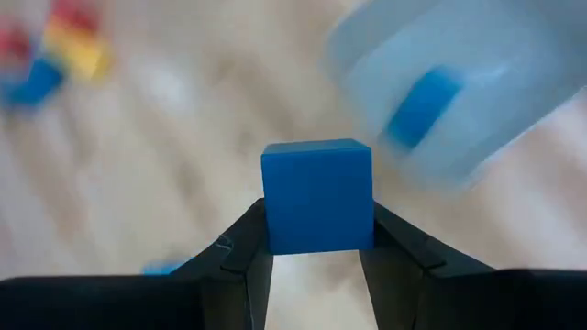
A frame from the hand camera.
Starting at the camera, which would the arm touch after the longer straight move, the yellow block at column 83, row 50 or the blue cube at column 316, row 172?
The yellow block.
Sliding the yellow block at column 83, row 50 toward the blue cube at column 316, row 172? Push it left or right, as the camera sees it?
Right.
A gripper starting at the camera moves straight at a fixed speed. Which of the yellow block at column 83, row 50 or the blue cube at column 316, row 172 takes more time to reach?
The yellow block.
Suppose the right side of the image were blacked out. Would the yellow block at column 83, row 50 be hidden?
No.
